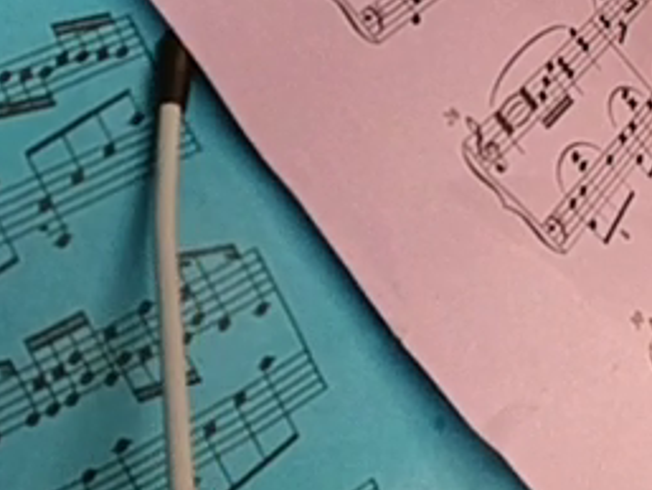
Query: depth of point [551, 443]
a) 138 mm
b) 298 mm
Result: a
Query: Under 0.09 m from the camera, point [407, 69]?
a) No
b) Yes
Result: a
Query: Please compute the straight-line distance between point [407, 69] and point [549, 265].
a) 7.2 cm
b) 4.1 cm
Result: b
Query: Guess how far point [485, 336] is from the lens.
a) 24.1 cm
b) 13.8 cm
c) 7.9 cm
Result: b
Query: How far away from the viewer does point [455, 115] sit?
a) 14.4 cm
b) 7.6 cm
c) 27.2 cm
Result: a
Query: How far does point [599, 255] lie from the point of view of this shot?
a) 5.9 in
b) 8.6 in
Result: a
